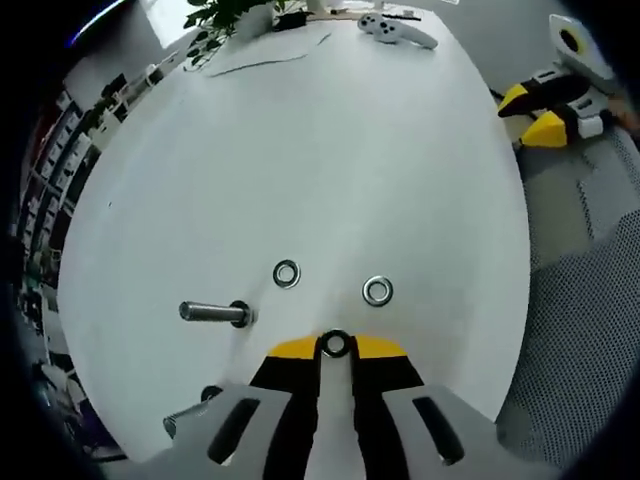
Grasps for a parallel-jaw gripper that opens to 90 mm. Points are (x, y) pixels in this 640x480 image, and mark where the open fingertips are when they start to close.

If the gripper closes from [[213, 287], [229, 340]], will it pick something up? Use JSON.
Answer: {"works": true}

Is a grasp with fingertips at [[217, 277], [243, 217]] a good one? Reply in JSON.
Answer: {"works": false, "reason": "misses"}

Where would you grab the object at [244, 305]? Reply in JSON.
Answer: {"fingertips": [[216, 269], [224, 358]]}

